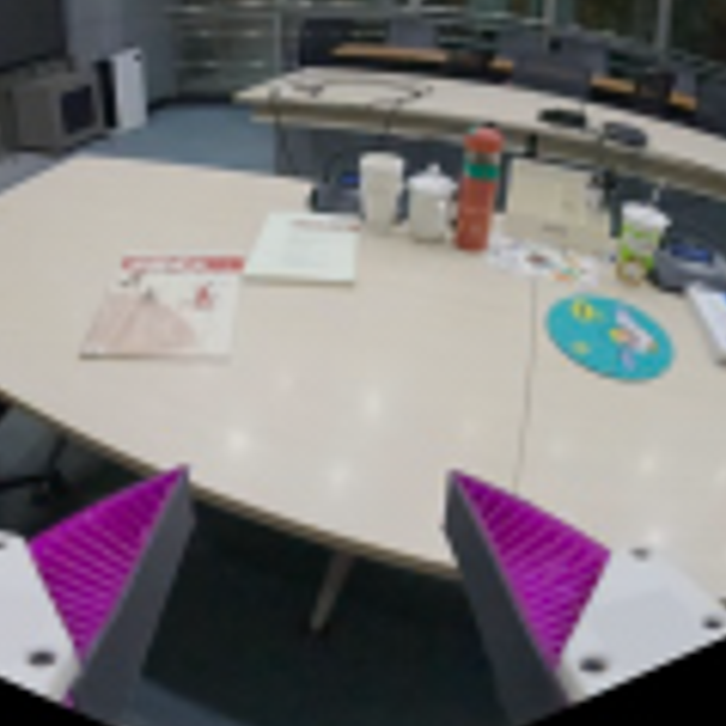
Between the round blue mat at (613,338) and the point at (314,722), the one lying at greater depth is the point at (314,722).
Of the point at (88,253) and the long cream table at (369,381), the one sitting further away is the point at (88,253).
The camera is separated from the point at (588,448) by 23 inches.
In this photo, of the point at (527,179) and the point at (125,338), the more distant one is the point at (527,179).
